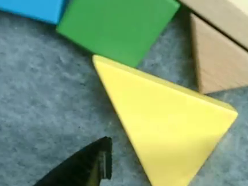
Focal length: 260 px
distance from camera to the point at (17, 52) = 11.4cm
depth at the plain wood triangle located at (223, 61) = 10.4cm
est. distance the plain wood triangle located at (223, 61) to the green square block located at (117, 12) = 4.6cm
